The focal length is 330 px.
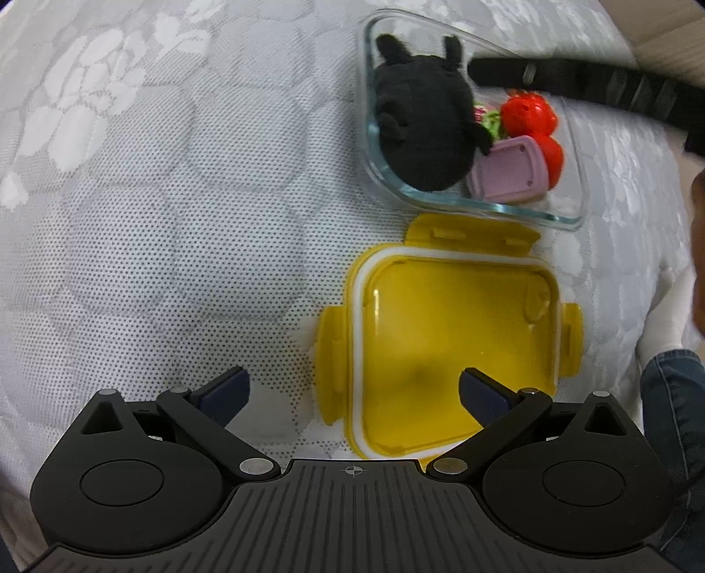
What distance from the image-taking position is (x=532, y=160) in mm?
181

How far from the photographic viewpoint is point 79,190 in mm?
141

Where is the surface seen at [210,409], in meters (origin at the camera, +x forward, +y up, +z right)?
(0.097, -0.039, -0.047)

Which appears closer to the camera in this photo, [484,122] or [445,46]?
[445,46]

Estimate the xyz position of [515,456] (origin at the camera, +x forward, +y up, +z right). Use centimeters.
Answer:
(6.0, -3.7, 3.6)

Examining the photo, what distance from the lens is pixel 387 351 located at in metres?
0.20

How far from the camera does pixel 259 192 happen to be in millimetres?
181

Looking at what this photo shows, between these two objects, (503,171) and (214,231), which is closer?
(214,231)

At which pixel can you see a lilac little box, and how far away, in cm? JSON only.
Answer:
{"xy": [511, 174], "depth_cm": 18.9}

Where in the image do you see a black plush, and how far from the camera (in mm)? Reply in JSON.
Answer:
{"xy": [422, 132], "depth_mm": 154}

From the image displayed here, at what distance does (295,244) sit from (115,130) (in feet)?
0.46

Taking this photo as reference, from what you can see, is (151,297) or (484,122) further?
(484,122)

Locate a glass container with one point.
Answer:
(484,206)

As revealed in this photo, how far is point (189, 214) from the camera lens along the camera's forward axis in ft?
0.54

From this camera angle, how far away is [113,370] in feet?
0.48

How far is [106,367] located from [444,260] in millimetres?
218

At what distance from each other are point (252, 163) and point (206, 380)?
0.414ft

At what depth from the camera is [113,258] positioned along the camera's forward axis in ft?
0.48

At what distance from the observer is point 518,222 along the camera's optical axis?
21.1cm

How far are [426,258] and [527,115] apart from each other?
0.459 feet
